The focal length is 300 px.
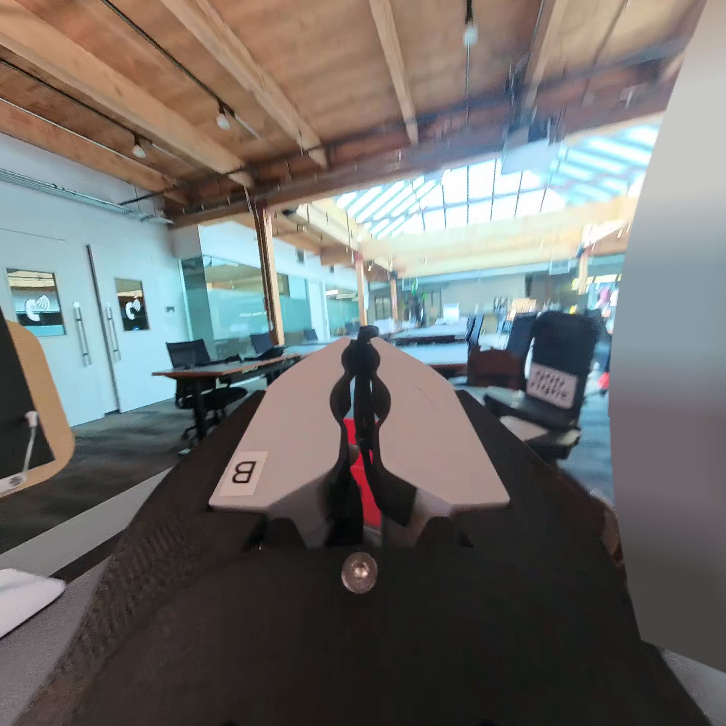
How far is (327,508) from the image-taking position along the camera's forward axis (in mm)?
71

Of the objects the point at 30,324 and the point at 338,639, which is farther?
the point at 30,324

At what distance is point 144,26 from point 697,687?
4.124 meters

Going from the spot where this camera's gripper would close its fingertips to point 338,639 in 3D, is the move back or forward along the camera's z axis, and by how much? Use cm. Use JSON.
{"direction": "back", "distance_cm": 10.1}

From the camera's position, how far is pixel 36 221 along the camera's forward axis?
3.686 meters

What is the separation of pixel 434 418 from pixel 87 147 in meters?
5.522

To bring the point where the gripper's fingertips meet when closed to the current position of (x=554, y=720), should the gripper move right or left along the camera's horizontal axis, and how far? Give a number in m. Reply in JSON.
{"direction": "right", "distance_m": 0.023}

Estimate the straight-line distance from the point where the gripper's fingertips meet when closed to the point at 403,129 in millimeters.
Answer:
4808

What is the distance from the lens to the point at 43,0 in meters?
2.172

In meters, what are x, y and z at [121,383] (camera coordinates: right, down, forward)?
(-3.574, 0.299, 4.509)

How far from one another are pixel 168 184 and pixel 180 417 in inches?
140.06

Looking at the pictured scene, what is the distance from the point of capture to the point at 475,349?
209.9cm

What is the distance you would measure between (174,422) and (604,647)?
176.49 inches

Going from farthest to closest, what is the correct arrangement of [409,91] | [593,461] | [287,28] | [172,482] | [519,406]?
[409,91], [287,28], [593,461], [519,406], [172,482]

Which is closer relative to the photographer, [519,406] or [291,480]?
[291,480]

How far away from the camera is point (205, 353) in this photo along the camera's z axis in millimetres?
3271

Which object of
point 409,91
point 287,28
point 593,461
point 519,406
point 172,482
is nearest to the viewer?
point 172,482

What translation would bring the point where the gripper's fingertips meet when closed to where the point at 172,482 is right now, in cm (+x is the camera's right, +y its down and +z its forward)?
(-4.2, 3.6, -7.6)

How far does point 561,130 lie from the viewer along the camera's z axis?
3.007 metres

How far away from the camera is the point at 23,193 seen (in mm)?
3575

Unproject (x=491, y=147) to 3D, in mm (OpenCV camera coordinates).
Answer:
(1544, -2587, 3653)

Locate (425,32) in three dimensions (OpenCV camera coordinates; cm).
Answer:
(54.5, -286.1, 263.5)

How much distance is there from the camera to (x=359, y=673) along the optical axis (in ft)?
0.130

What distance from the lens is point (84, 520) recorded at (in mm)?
571

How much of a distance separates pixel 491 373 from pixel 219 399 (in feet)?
7.911

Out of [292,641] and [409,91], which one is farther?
[409,91]

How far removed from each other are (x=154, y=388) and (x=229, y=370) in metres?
3.481
